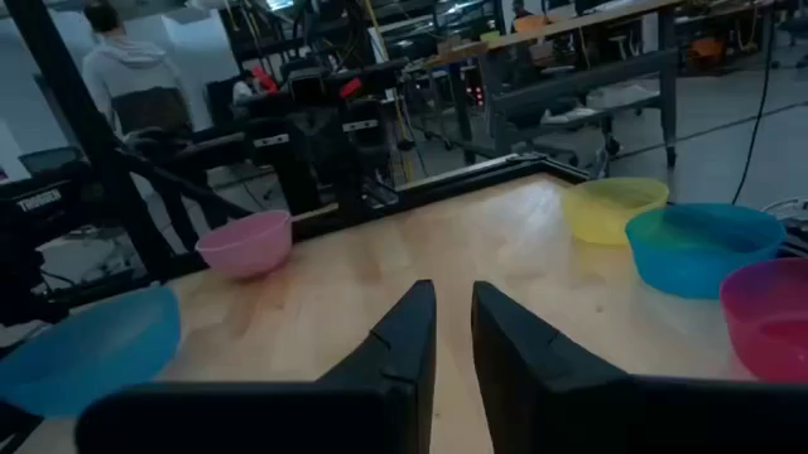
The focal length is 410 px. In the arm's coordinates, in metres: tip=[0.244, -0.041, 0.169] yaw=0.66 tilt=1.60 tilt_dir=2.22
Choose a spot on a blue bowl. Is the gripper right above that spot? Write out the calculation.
Blue bowl: at (697, 240)
Where the gripper would land: below the image
Error right in the image ~ 0.252 m
Error up in the image ~ 0.285 m
Image right, in the arm's axes = (cos(yaw), sin(yaw)) = (cos(0.66), sin(0.66)) = (0.790, 0.613)
Image up, in the arm's axes = (-sin(yaw), cos(yaw)) = (-0.613, 0.790)
Move = error right * image right + error up * image up = 0.252 * (0.790, 0.613) + 0.285 * (-0.613, 0.790) = (0.024, 0.380) m
Target = tip + move = (0.244, -0.041) + (0.024, 0.380) = (0.268, 0.339) m
Distance to move = sqrt(0.024**2 + 0.380**2) = 0.381 m
Lined up (within 0.02 m)? 0.381 >= 0.02, so no
